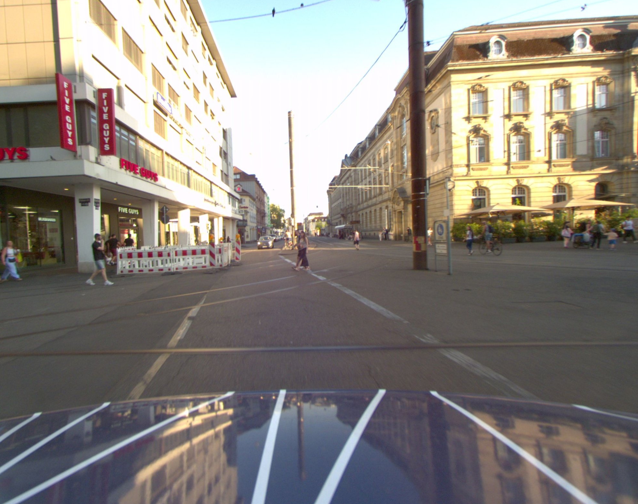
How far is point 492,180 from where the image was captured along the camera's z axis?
30.6 metres

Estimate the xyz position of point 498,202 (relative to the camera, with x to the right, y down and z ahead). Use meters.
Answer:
(17.03, -4.85, 30.87)

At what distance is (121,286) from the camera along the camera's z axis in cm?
949

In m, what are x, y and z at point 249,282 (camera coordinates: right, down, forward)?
(-2.45, 1.05, 9.81)

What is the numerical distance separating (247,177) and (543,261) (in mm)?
65949

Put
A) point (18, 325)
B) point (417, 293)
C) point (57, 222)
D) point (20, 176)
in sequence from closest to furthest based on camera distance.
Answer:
point (18, 325) < point (417, 293) < point (20, 176) < point (57, 222)

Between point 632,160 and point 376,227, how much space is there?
30317 millimetres

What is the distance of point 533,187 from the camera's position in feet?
102

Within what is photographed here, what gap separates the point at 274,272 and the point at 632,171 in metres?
36.6

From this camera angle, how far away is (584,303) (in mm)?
6886

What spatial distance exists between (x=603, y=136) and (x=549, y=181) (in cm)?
674

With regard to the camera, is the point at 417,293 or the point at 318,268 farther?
the point at 318,268

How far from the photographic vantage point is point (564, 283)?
8.86 m

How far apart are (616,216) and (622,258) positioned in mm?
14063

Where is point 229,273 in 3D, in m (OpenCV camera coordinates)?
(-4.04, 0.95, 12.53)

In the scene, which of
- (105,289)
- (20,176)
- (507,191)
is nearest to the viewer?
(105,289)

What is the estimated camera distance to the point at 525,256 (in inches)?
661

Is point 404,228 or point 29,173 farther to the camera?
point 404,228

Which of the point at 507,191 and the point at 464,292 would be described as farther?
the point at 507,191

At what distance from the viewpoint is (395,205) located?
4115 cm

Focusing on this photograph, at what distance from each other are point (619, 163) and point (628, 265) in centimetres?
2709

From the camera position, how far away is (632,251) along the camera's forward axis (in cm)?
1730

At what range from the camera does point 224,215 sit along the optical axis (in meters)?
34.7
